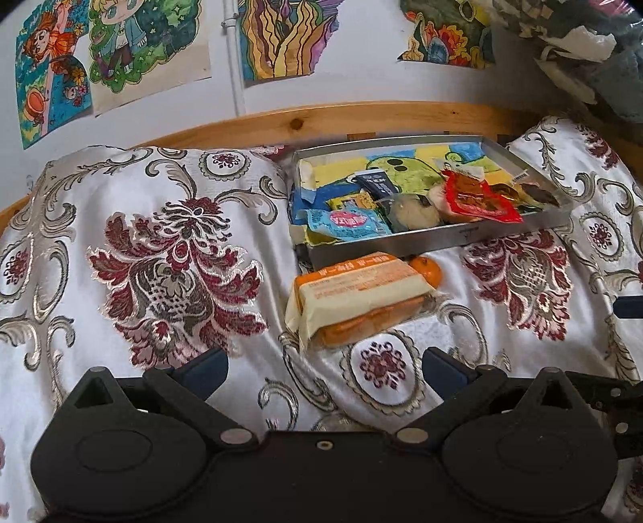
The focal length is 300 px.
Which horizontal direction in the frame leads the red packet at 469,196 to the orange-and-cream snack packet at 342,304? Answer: left
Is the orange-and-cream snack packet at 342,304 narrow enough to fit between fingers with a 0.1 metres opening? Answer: Yes.
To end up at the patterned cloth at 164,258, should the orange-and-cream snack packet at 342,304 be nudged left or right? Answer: left
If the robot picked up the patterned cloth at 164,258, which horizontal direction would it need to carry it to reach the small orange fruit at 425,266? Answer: right
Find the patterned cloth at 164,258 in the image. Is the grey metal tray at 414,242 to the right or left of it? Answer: right
